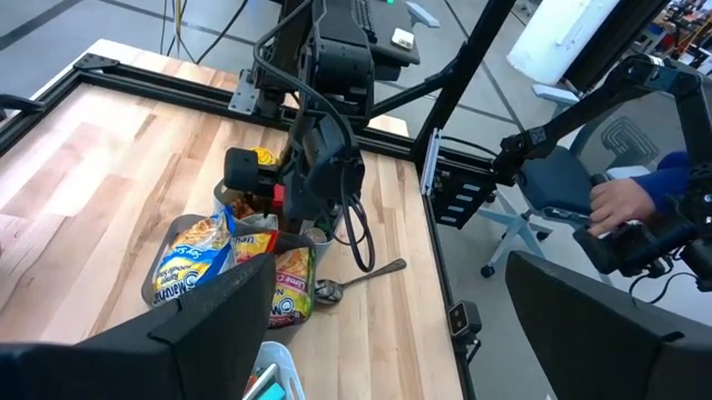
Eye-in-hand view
**Question:** From where the camera stands, is the point at [97, 182] or the point at [369, 135] closer?
**Answer:** The point at [97, 182].

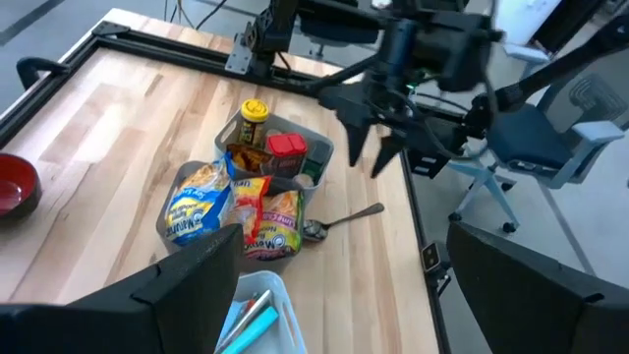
**Question:** From where the camera stands, is the point at [162, 252] or the point at [90, 138] closer?
**Answer:** The point at [162, 252].

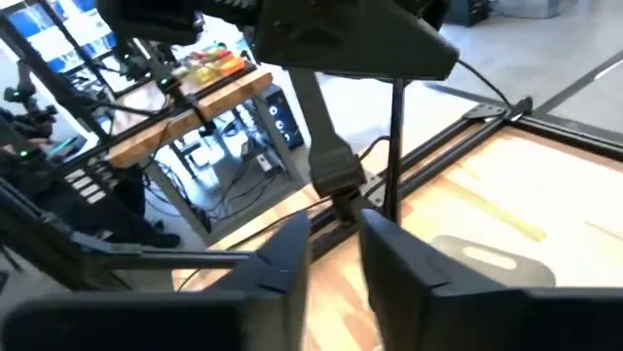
**Question:** From where the camera stands, is the point at [328, 332] or the point at [88, 117] closer?
**Answer:** The point at [328, 332].

